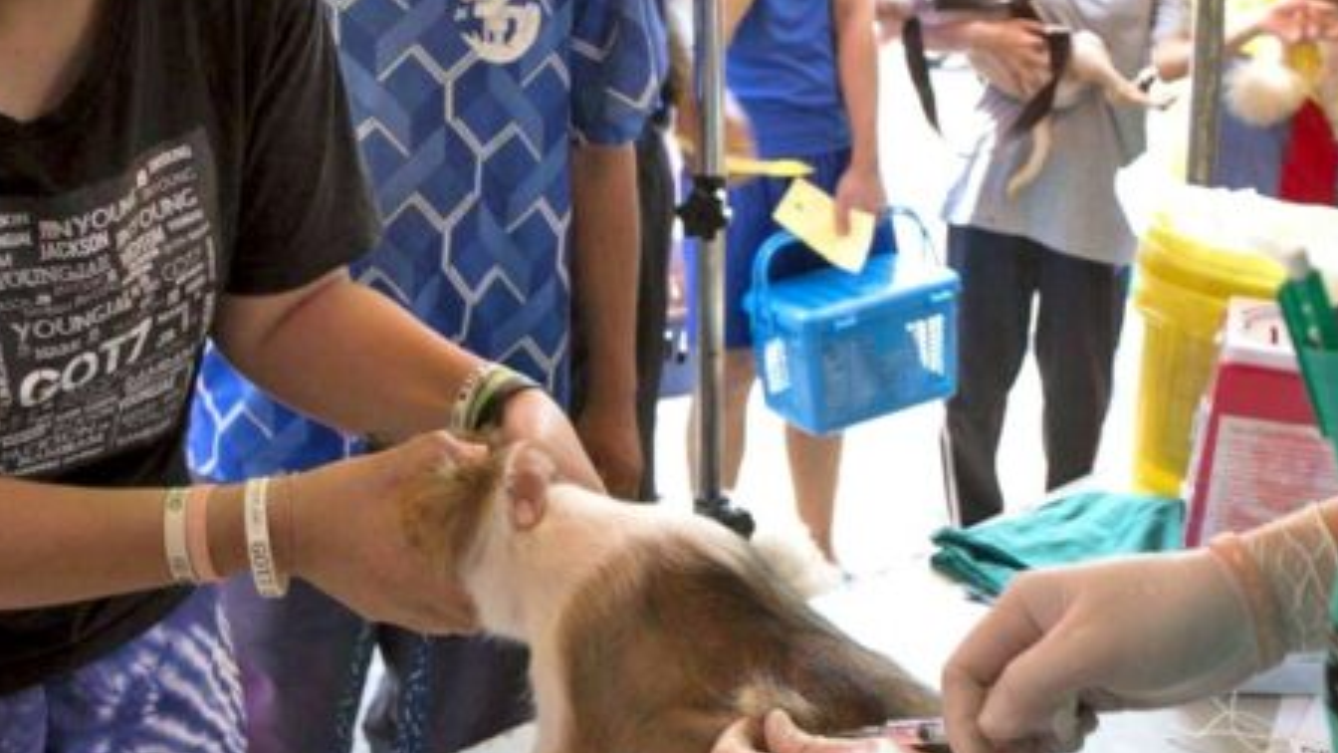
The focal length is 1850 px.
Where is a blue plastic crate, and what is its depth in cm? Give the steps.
Location: (852, 336)
Opposite edges: (754, 348), (954, 321)
Apparent span = sqrt((954 - 754)^2 + (348 - 321)^2) = 202 px
Physical span ≈ 30.2 cm
Depth = focal length * physical span / apparent span = 1850 * 30.2 / 202 = 276.6 cm
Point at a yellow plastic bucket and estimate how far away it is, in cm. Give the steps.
Location: (1184, 339)
Opposite edges: (1151, 491), (1202, 243)
Apparent span = sqrt((1202 - 1151)^2 + (491 - 243)^2) = 253 px
Physical span ≈ 24.7 cm
Depth = focal length * physical span / apparent span = 1850 * 24.7 / 253 = 180.6 cm
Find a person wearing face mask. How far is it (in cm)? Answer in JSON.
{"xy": [1088, 132], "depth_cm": 280.3}
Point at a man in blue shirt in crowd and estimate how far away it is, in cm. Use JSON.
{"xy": [792, 19], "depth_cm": 294.0}
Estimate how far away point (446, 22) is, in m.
1.804
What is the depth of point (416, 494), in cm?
138.9
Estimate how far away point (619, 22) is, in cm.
191.8
